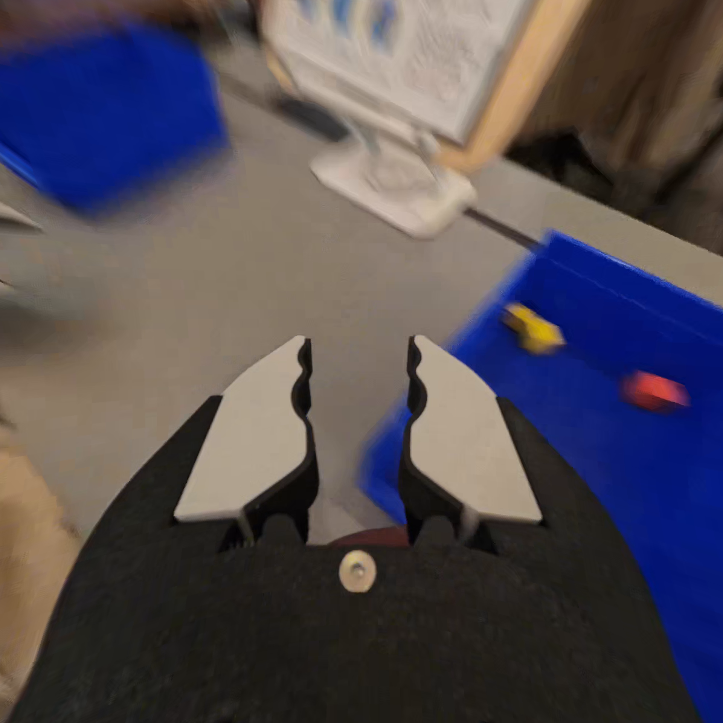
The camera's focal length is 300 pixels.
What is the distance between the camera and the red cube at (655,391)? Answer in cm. 29.2 centimeters
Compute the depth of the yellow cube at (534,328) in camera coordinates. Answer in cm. 32.9 centimeters
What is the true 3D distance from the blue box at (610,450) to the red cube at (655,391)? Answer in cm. 7.2 centimeters
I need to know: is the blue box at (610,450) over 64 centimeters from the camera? no
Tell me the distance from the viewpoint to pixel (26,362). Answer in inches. 12.6 inches
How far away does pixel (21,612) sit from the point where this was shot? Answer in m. 0.284 meters
